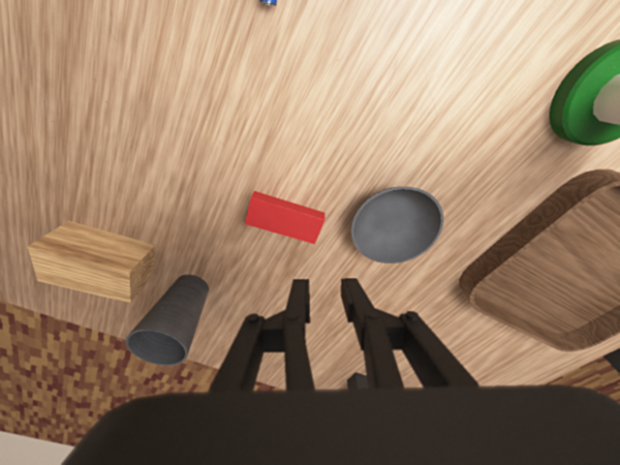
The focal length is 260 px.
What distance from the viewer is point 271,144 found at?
0.958 feet

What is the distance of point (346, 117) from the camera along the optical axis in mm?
274

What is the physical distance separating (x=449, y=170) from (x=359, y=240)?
130 mm

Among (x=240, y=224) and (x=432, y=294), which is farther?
(x=432, y=294)

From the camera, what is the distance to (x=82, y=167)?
0.313 m

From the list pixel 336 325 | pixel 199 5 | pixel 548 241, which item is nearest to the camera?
pixel 199 5

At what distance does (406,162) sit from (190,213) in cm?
27.6

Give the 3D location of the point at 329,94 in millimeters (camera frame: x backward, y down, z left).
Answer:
(-263, -139, -20)

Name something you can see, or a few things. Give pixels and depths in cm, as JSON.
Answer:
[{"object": "tray", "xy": [557, 267], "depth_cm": 36.8}, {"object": "bowl", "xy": [397, 225], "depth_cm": 33.8}, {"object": "block", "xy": [284, 217], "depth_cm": 31.8}, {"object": "cup", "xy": [171, 322], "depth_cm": 32.1}]

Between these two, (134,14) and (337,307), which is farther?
(337,307)

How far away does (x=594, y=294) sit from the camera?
0.392 meters

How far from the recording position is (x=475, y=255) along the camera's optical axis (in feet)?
1.195

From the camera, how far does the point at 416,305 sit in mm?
421

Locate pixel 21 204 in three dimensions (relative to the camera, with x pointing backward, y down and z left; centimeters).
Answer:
(-34.4, -3.6, 37.9)

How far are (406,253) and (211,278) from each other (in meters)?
0.287

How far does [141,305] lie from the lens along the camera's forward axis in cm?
44.2

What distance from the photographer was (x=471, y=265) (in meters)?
0.370

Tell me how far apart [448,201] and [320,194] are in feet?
0.518
